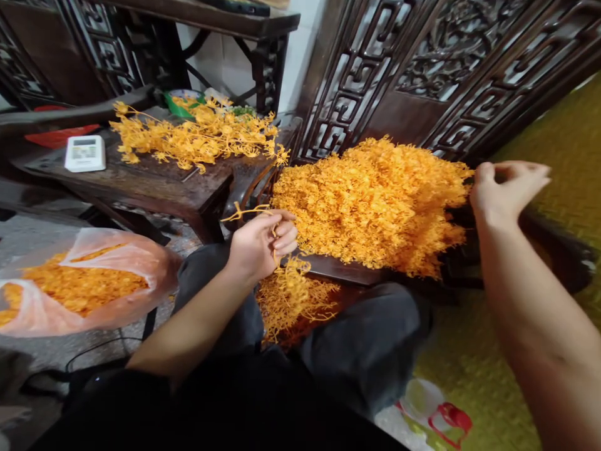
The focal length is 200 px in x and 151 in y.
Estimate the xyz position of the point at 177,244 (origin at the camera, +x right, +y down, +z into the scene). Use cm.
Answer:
(-52.6, 10.7, 79.8)

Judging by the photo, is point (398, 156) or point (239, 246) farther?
point (398, 156)

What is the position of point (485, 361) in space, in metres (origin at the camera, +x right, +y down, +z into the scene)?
(0.436, 0.427, 0.503)

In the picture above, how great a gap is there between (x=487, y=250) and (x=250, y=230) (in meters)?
0.366

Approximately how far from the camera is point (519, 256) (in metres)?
0.301

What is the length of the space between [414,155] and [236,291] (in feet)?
1.700

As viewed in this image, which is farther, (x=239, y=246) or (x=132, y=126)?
(x=132, y=126)

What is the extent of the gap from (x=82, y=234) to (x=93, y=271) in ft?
0.459

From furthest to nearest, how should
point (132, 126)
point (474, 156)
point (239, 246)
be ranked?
1. point (474, 156)
2. point (132, 126)
3. point (239, 246)

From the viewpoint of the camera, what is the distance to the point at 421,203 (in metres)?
0.469

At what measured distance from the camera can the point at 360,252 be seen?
21.10 inches

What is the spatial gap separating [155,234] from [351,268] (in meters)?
0.733

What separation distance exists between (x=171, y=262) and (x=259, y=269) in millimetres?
500

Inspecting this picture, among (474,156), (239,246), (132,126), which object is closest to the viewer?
(239,246)

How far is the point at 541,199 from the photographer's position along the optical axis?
1.643ft

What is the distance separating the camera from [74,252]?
457 millimetres

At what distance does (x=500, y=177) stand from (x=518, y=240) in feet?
0.444

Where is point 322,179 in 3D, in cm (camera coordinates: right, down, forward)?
(5.6, -15.6, 51.0)

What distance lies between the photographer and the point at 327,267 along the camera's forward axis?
0.543 meters

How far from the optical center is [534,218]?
45.0 cm

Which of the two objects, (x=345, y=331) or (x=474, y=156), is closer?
(x=345, y=331)

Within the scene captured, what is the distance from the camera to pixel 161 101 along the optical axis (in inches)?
19.43

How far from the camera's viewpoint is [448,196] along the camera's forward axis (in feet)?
1.704
